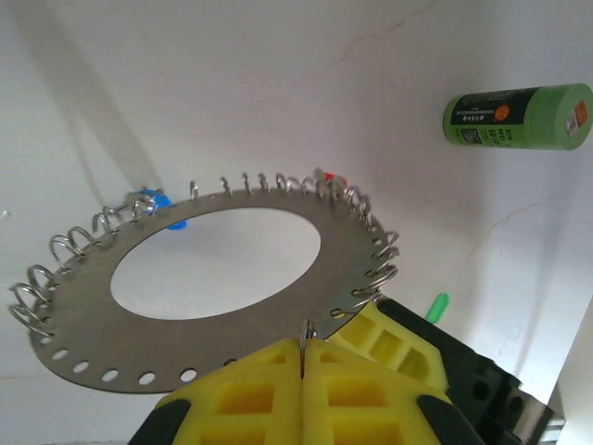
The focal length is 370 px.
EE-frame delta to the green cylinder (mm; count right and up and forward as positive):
(184, 25, 209)
